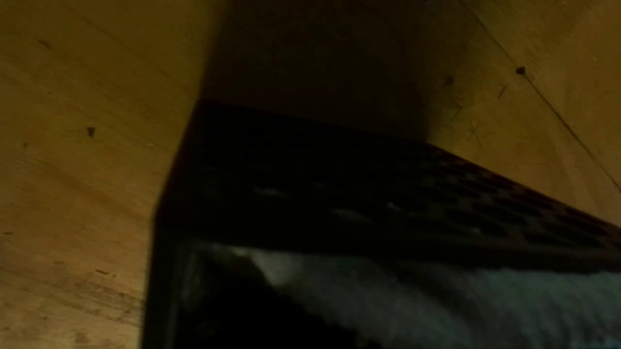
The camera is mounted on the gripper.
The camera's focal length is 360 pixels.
Depth to the point at x=599, y=79, please.
22.9 cm
Say the depth of the point at x=259, y=91.
18.0 cm
Give the depth of the point at x=365, y=60 relative to the camera.
18.8 cm
Please compare the point at x=565, y=77 and the point at x=0, y=76 and say which is nearer to the camera.
the point at x=0, y=76
At what distance from the camera does the point at x=291, y=39 appear?
17.5 cm
